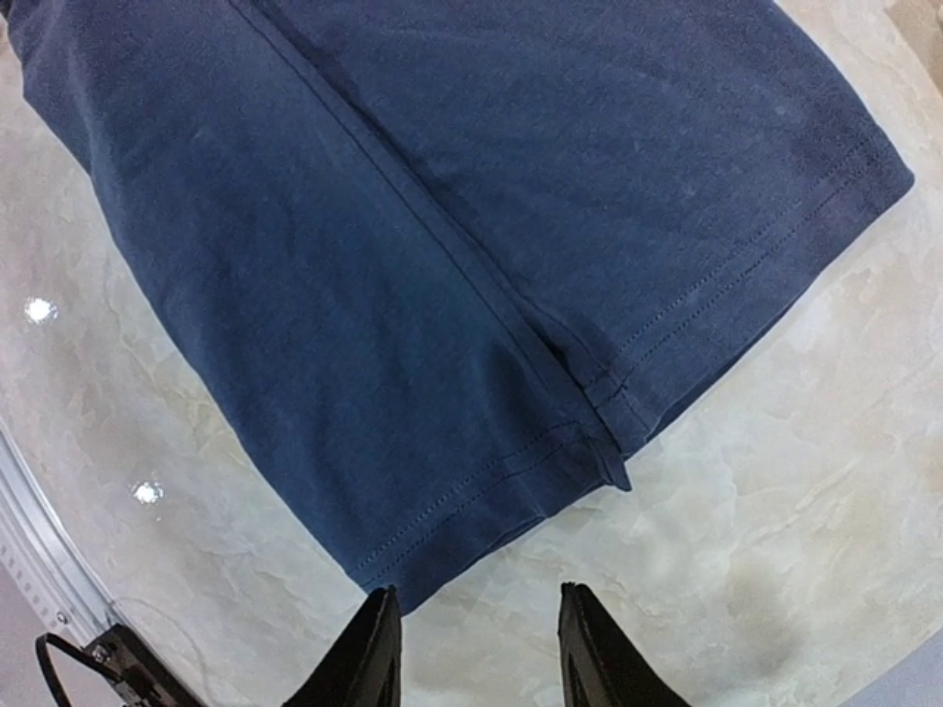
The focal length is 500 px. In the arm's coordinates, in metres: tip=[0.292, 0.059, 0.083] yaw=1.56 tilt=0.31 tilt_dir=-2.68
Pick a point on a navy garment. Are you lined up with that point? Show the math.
Navy garment: pixel (450, 243)
Spot straight below the gripper: (507, 477)
Error right in the picture ≈ -0.017 m
Error up in the picture ≈ 0.077 m
Picture right, in the arm's axes = (cos(yaw), sin(yaw)) = (cos(1.56), sin(1.56)) = (0.011, 1.000)
Picture up, in the arm's axes = (-sin(yaw), cos(yaw)) = (-1.000, 0.011)
Move = error right × picture right + error up × picture up = -0.017 × (0.011, 1.000) + 0.077 × (-1.000, 0.011) = (-0.077, -0.016) m
New position = tip + move = (0.292, 0.059) + (-0.077, -0.016) = (0.215, 0.043) m
Length of the move = √((-0.077)² + (-0.016)²) = 0.079 m
Lined up (within 0.02 m)? 0.079 ≥ 0.02, so no
